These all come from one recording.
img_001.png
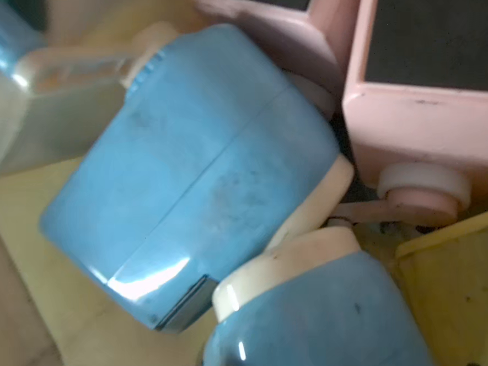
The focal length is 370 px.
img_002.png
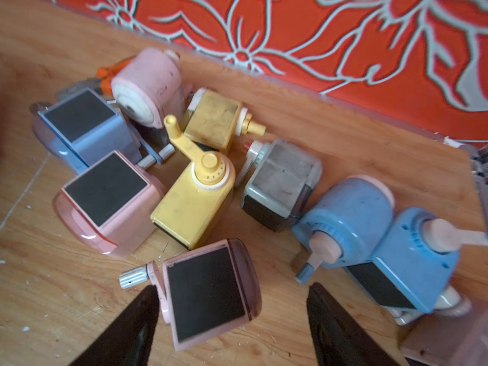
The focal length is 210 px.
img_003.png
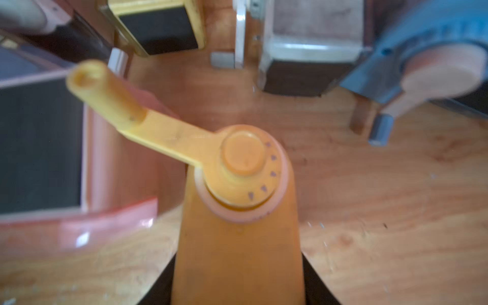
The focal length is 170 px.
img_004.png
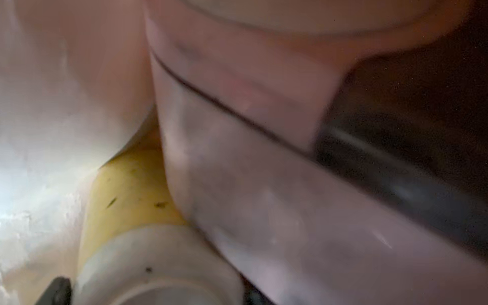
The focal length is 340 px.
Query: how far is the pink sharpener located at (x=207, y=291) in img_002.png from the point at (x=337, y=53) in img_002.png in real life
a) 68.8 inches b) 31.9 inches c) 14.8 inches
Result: c) 14.8 inches
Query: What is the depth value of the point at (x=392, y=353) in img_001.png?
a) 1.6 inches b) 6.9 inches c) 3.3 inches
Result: c) 3.3 inches
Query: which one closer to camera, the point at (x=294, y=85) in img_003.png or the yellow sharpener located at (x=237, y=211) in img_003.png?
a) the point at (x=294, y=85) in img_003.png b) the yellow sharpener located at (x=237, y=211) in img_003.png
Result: b) the yellow sharpener located at (x=237, y=211) in img_003.png
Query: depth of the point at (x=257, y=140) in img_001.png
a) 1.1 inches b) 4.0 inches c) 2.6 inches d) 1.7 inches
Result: b) 4.0 inches
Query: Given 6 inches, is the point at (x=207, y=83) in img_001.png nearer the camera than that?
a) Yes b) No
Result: a) Yes
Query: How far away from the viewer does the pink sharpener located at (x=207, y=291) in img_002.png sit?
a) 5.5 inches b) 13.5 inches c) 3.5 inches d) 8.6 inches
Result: a) 5.5 inches
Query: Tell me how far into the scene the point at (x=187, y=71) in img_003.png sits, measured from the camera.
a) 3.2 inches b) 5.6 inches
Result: b) 5.6 inches
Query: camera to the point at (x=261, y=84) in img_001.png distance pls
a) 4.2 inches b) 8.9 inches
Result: a) 4.2 inches
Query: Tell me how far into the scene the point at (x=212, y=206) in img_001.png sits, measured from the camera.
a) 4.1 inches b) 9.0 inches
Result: a) 4.1 inches
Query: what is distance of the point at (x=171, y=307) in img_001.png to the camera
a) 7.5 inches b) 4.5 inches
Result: b) 4.5 inches
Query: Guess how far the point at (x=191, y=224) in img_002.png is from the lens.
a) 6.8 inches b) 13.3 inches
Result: a) 6.8 inches
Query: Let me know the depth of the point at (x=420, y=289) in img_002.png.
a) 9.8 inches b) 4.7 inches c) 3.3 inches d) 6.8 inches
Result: d) 6.8 inches
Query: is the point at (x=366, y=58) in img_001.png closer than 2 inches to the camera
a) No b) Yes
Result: a) No
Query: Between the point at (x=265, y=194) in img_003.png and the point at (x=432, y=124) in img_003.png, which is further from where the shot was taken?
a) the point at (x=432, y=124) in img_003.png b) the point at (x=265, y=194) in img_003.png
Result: a) the point at (x=432, y=124) in img_003.png
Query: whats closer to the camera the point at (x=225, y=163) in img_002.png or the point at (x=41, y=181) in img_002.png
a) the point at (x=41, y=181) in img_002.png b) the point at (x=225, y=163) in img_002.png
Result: b) the point at (x=225, y=163) in img_002.png
